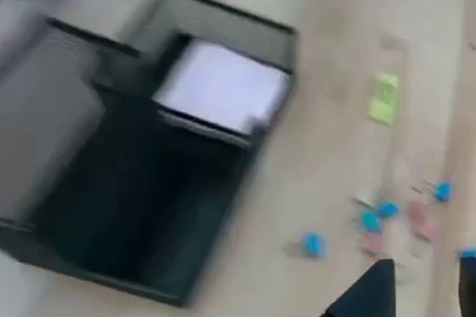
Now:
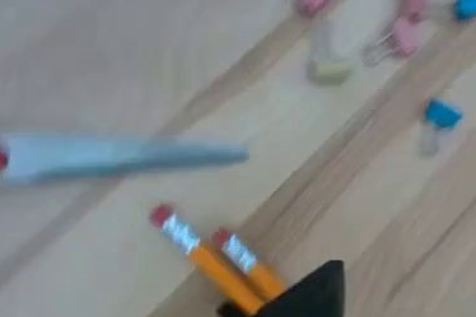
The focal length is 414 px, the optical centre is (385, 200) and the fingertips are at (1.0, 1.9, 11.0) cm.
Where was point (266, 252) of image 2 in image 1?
out of view
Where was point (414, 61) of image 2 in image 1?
[437, 239]
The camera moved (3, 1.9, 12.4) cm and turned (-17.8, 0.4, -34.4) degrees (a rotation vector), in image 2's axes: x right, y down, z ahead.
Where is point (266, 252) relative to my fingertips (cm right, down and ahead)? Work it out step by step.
Match in image 1: out of view, so can't triangulate
Depth ≈ 17.2 cm
Right of the camera = (x − centre x) × depth / focal length = (266 − 385) × 17.2 / 414 = -4.9 cm
Down from the camera = (y − centre y) × depth / focal length = (252 − 200) × 17.2 / 414 = 2.2 cm
Offset = (right, down, depth) − fingertips = (-4.9, 2.2, 17.2) − (1.0, 1.9, 11.0) = (-5.9, 0.3, 6.2) cm
Between the fingers? no
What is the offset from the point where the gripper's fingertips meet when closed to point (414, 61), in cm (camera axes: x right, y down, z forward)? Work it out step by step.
Match in image 1: (437, 239)
Lens distortion: small
With the camera's turn undone = (437, 239) rotated by (17.8, -0.4, 34.4) degrees = (441, 139)
Shift in y = 139 − 61 = 78 px
Pixels from centre = 139 − 200 = -61 px
Depth = (focal length × move down − pixels from centre × move ahead) / shift = (414 × 1.9 − (-61) × 12.4) / 78 = (786.6 − (-756.4)) / 78 = 1543 / 78 = 19.8 cm
Right of the camera = (x − centre x) × depth / focal length = (414 − 385) × 19.8 / 414 = 1.4 cm
Down from the camera = (y − centre y) × depth / focal length = (61 − 200) × 19.8 / 414 = -6.6 cm
Offset = (right, down, depth) − fingertips = (1.4, -6.6, 19.8) − (1.0, 1.9, 11.0) = (0.4, -8.5, 8.8) cm
Between the fingers? no
